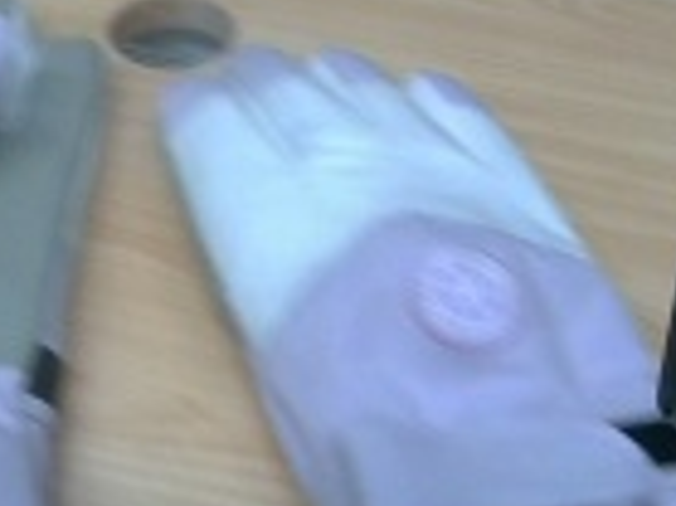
The estimated depth of the surface at (187, 430) from the camera is 28.8 cm.
The direct distance between the surface at (629, 51) and the surface at (376, 265) works out to 19.4 cm.
Relative to the camera, the surface at (590, 406) sits at a depth of 26.5 cm.
The difference in camera distance, the surface at (629, 51) minus the surface at (415, 138), is 9.6 cm.
The estimated depth of the surface at (376, 265) from the camera is 27.7 cm.
When the surface at (561, 235) and the surface at (517, 406) are compared by distance to the camera, the closer is the surface at (517, 406).
